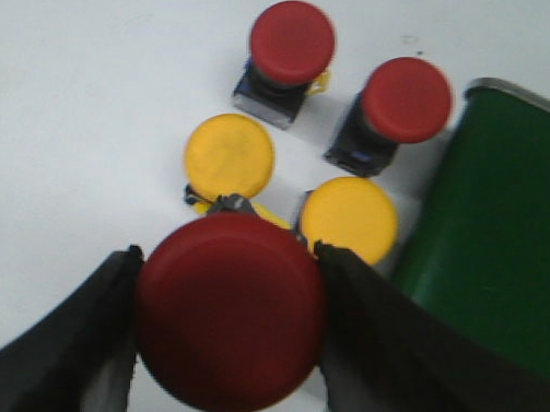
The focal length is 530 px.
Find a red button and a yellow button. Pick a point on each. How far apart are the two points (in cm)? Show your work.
Red button: at (231, 301), depth ≈ 10.6 cm
Yellow button: at (350, 213), depth ≈ 21.5 cm
Offset across the image ≈ 4.9 cm
Depth offset = 21.5 − 10.6 = 10.9 cm
Straight-line distance = √(offset across the image² + depth offset²) = √(4.9² + 10.9²) = 12.0 cm
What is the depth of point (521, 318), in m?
0.22
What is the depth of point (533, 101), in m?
0.23
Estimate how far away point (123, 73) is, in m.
0.30
